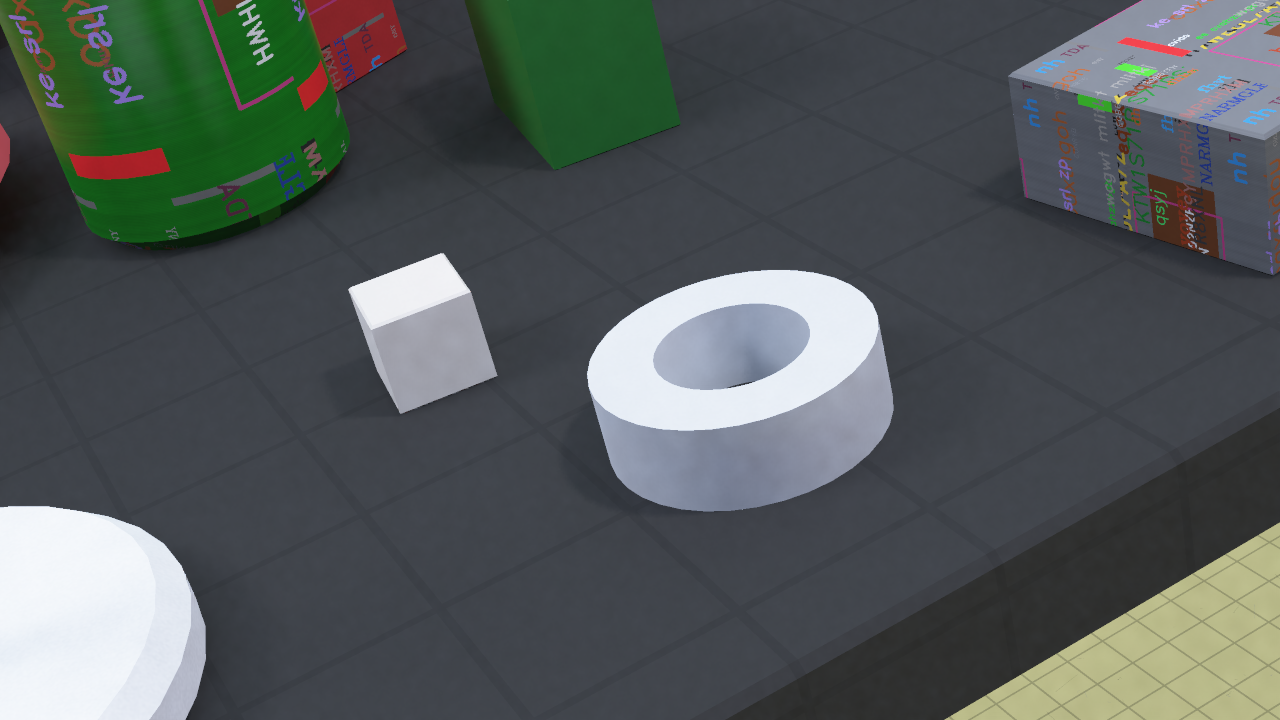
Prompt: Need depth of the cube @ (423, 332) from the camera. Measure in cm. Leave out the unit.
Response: 40.4

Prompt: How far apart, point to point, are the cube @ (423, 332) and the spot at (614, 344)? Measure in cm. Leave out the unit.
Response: 5.0

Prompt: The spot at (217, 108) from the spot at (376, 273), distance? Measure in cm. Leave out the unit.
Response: 6.7

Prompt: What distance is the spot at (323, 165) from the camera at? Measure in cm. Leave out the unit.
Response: 52.4

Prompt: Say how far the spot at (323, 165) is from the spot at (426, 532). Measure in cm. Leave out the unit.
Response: 18.6

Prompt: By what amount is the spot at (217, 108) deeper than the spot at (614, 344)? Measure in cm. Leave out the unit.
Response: 11.9

